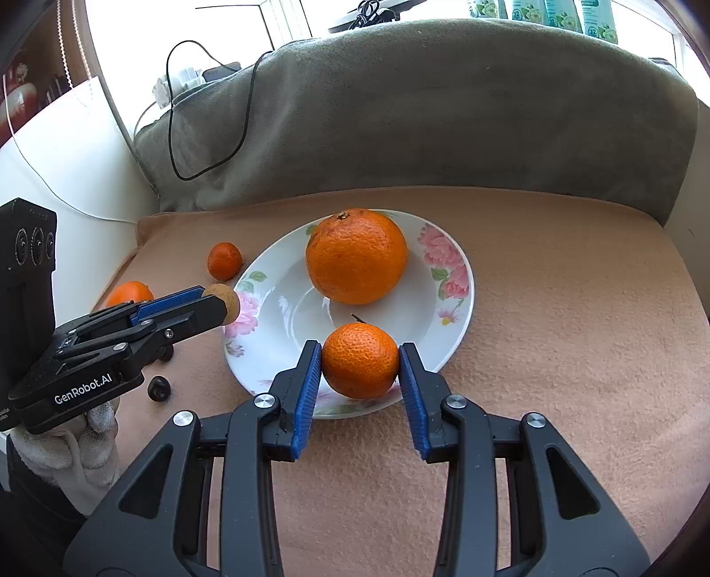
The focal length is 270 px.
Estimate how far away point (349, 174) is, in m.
0.28
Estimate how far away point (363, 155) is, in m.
0.26
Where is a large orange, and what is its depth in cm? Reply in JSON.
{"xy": [356, 256], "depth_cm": 16.5}
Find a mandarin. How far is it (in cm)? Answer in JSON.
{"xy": [360, 360], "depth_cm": 10.6}
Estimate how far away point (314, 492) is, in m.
0.12
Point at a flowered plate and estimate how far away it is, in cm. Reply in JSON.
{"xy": [457, 306], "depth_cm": 15.3}
